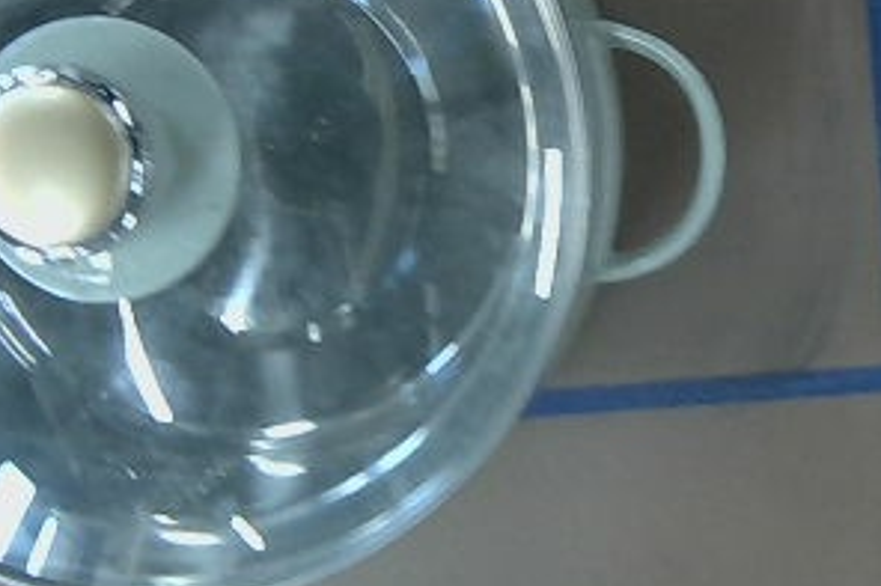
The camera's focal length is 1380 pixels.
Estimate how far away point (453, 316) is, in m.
0.39
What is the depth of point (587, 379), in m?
0.51
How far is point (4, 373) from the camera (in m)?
0.41
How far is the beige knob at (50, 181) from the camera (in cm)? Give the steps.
Actual span: about 4.1 cm
Edges: (50, 84), (50, 248)
Span in the image = 248 - 84 = 164 px
Depth = focal length * actual span / span in the image = 1380 * 4.1 / 164 = 34.5 cm
